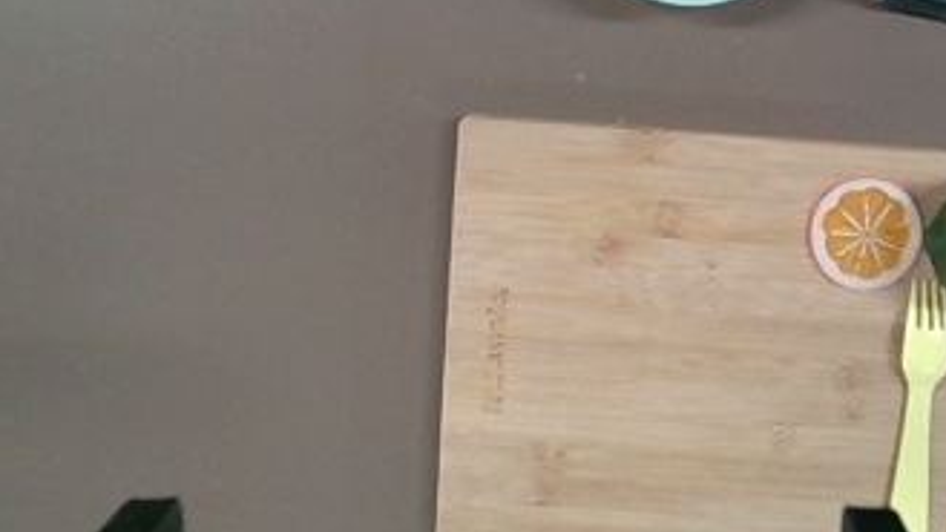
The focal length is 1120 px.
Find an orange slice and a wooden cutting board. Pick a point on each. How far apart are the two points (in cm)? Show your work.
Orange slice: pixel (866, 222), depth ≈ 56.8 cm
Wooden cutting board: pixel (668, 404), depth ≈ 58.5 cm
Offset in the image plane ≈ 13.9 cm
Depth offset = 58.5 - 56.8 = 1.7 cm
Total distance = √(offset in the image plane² + depth offset²) = √(13.9² + 1.7²) = 14.0 cm
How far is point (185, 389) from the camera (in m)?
0.602
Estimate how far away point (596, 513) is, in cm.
59.4
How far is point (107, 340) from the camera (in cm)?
60.0
